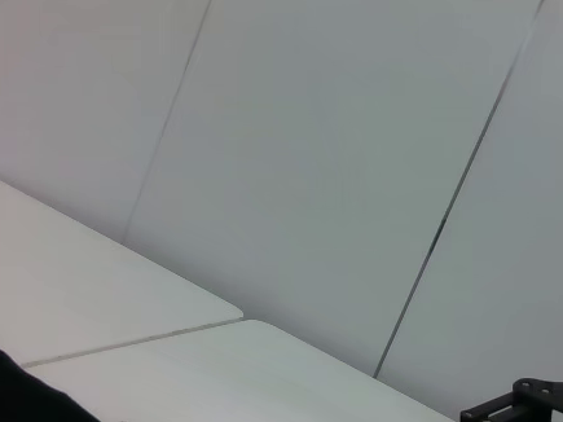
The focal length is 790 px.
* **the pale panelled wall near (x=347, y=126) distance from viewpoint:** 921 mm
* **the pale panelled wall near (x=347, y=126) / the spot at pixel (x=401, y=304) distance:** 217 mm
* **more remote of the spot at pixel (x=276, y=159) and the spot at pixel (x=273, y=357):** the spot at pixel (x=276, y=159)
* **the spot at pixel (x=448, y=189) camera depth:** 878 mm
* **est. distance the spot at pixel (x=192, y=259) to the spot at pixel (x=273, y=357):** 224 mm
